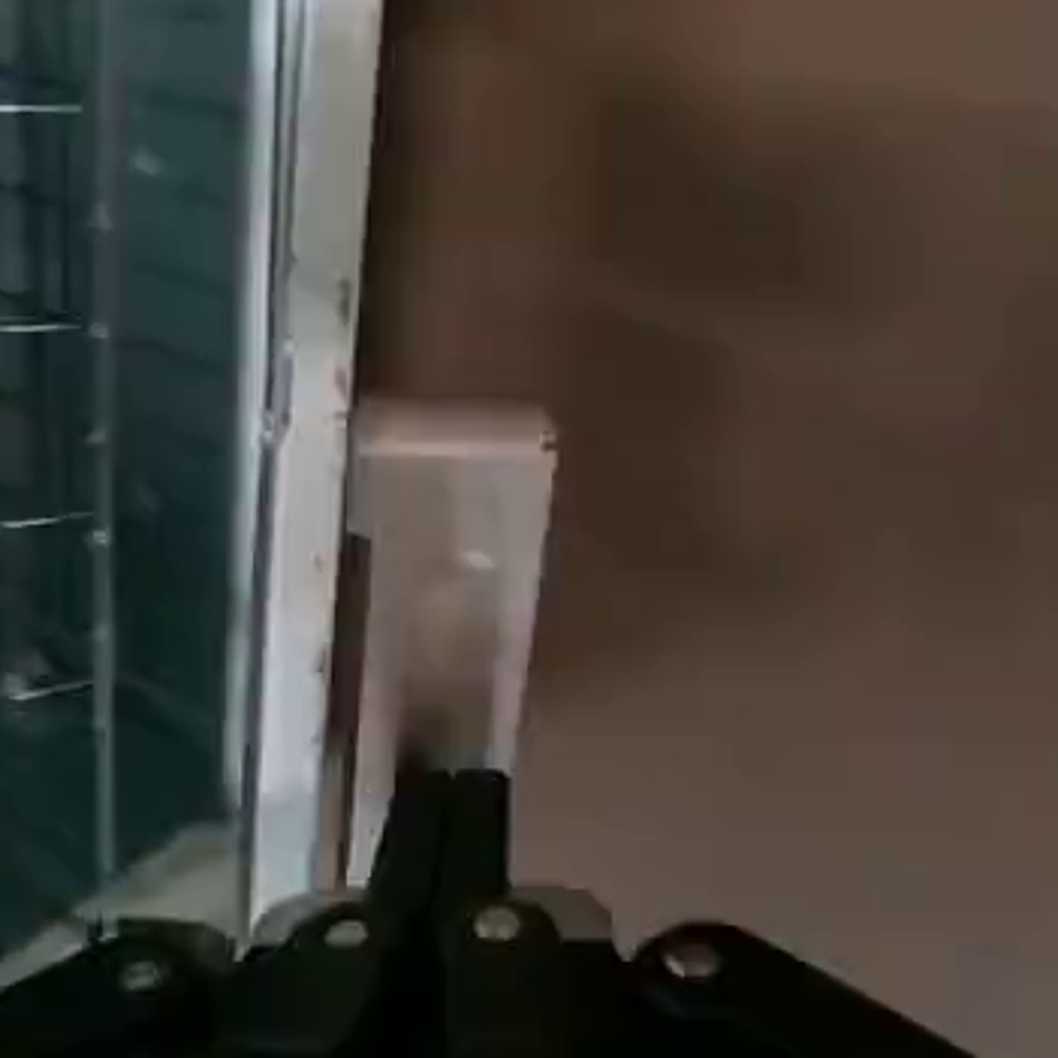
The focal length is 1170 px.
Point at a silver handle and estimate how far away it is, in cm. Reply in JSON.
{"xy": [453, 562], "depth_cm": 15.2}
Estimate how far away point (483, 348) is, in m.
0.279
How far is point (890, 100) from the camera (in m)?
0.219
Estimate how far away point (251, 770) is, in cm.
17.1
